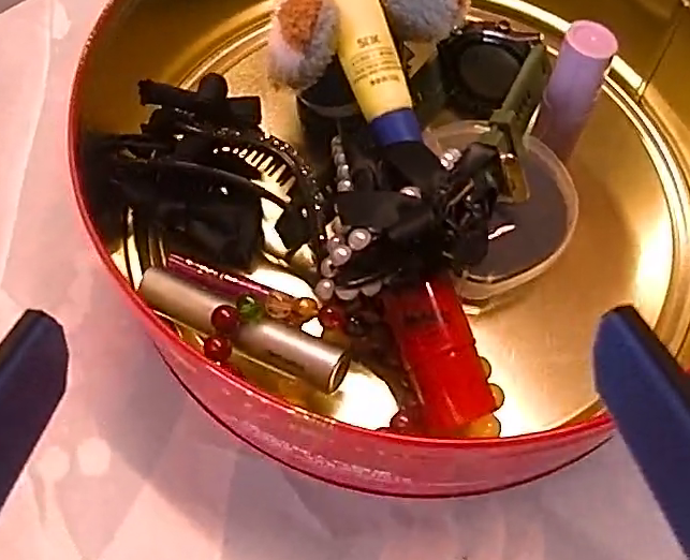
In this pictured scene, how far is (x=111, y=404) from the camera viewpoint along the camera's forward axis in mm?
240

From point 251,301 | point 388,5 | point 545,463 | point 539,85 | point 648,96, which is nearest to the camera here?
point 545,463

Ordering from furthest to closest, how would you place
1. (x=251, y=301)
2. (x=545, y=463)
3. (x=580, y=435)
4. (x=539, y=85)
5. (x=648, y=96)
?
(x=648, y=96) → (x=539, y=85) → (x=251, y=301) → (x=545, y=463) → (x=580, y=435)

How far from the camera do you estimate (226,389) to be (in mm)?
171

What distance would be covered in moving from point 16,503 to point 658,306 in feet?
0.881

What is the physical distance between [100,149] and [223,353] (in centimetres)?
8.8

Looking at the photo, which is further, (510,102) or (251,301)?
(510,102)

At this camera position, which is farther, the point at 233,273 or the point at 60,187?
the point at 60,187

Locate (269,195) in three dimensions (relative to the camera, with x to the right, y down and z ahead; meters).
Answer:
(-0.028, -0.031, 0.241)

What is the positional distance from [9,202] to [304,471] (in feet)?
0.590

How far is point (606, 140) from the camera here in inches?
11.89

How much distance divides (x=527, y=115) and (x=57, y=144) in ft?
0.719

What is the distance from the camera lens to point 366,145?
23.8 cm

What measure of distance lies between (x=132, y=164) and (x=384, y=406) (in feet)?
0.431

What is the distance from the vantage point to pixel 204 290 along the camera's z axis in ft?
0.797

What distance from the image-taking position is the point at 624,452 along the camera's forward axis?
9.29 inches

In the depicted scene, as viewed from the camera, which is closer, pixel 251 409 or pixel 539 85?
pixel 251 409

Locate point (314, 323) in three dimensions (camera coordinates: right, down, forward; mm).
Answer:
(-10, 15, 232)

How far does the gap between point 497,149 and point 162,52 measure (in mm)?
150

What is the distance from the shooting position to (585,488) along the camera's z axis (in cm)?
23.1

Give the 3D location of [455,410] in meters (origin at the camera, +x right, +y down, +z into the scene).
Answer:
(0.036, 0.044, 0.214)

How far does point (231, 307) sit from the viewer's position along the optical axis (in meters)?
0.222

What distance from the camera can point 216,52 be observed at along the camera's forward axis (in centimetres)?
29.1
